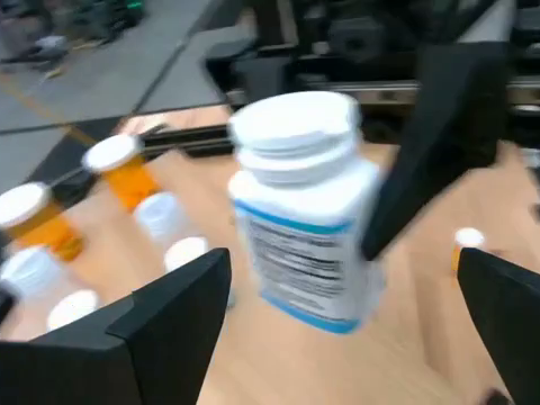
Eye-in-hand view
Would a person facing the camera see the white cap near column 23, row 200 to the right of the white bottle near column 303, row 186?
Yes.
Starting at the white cap near column 23, row 200 and applying the offset to the white bottle near column 303, row 186 twice, on which side of the white bottle near column 303, row 186 do you land, right or left?
Right.
Should the photographer's focus distance for the white cap near column 23, row 200 be set farther or nearer compared with that for the white bottle near column 303, row 186?
Farther.
